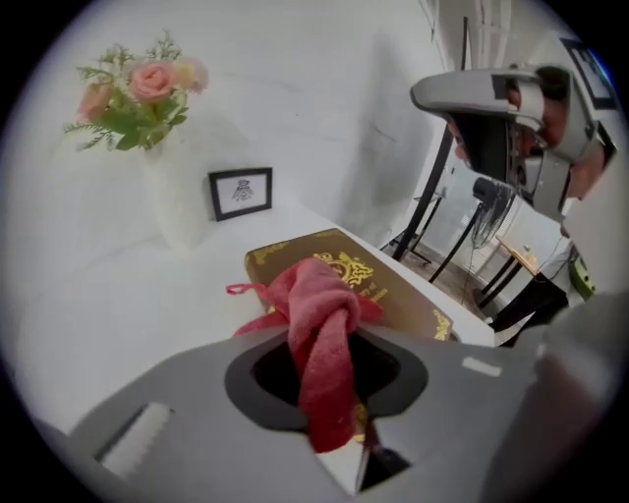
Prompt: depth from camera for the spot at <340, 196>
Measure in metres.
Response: The distance from the camera to the spot at <340, 196> is 0.596 meters.

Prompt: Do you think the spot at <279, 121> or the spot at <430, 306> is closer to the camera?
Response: In the comparison between the spot at <279, 121> and the spot at <430, 306>, the closer to the camera is the spot at <430, 306>.

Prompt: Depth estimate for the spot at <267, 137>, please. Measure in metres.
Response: The range from the camera to the spot at <267, 137> is 0.282 meters.

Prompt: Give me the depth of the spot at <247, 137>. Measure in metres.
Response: Seen from the camera, the spot at <247, 137> lies at a depth of 0.253 meters.

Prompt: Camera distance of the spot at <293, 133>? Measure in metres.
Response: The range from the camera to the spot at <293, 133> is 0.315 meters.

